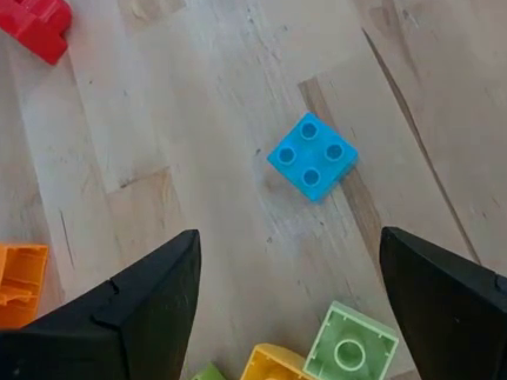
Treated as a south-up map, would the pale green block at (353,350) lie to the south of the blue block at (314,158)?
no

If the photo is cropped starting at the upper edge, would the blue block at (314,158) be removed before the pale green block at (353,350)?
yes

Would a person facing the camera need to reach to their left to get the pale green block at (353,350)?
yes

Which side border of the image, left or right, has more space between it and the pale green block at (353,350)?
left

